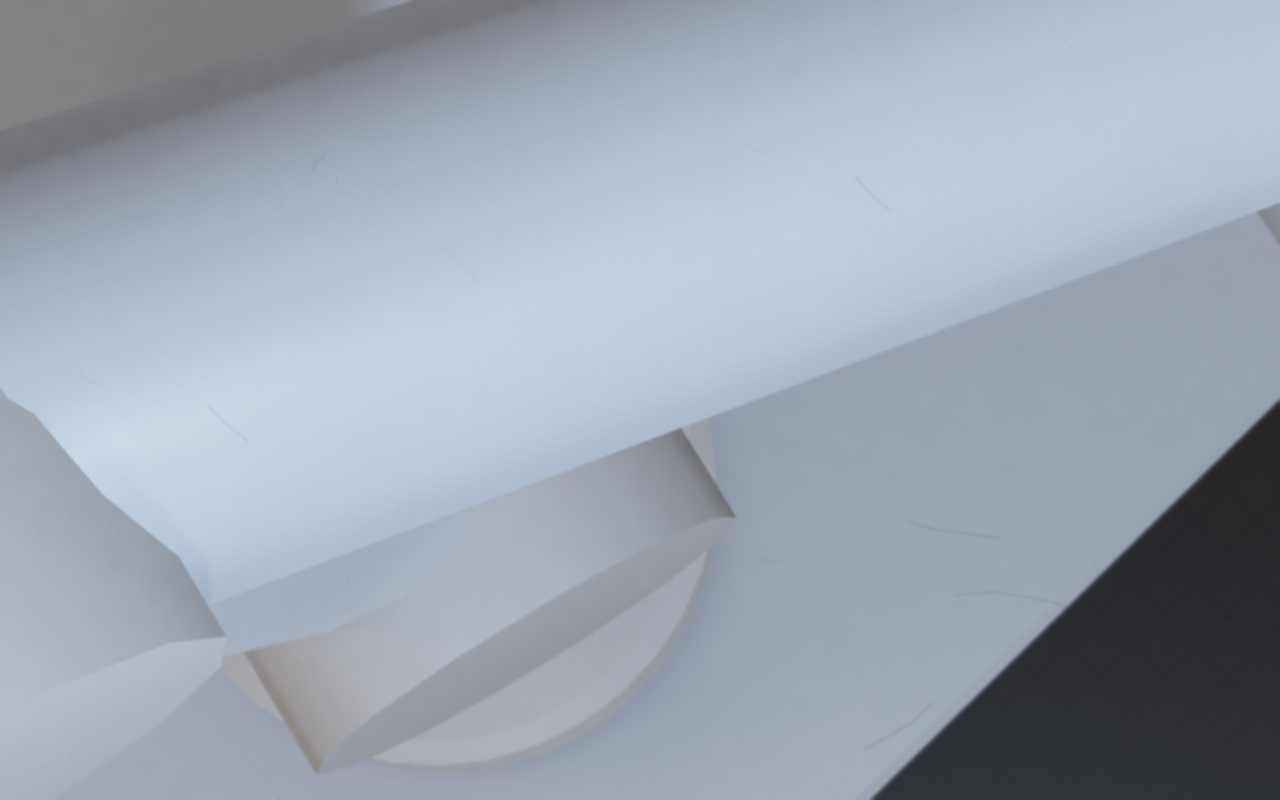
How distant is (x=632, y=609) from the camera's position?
0.651 meters

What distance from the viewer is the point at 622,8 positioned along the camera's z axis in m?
0.423

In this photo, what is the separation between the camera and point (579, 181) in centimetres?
41.0

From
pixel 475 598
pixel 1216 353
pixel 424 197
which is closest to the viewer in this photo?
pixel 424 197

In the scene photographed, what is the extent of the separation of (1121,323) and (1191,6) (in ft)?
0.835

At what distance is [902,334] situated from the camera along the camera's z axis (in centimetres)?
44.6

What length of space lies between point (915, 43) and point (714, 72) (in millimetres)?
26

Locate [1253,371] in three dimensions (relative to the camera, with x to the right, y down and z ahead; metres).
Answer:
(0.121, -0.006, 0.689)

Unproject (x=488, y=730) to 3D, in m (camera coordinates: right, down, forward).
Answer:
(-0.028, 0.061, 0.649)

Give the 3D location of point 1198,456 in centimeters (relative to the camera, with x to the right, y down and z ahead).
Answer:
(10.9, 1.1, 68.7)

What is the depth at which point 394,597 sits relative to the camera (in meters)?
0.538

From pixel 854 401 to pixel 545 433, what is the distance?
27.7 centimetres

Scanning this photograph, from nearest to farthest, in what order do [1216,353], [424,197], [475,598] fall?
[424,197] → [475,598] → [1216,353]

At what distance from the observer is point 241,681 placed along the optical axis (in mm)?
655

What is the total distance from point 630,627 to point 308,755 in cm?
9.6

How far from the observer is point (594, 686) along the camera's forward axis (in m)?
0.650

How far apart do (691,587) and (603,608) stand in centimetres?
6.7

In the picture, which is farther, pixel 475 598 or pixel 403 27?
pixel 475 598

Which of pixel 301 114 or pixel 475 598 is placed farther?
pixel 475 598

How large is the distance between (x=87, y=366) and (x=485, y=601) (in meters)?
0.159

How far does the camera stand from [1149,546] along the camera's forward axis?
4.638 ft

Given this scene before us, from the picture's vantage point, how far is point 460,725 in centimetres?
64.9
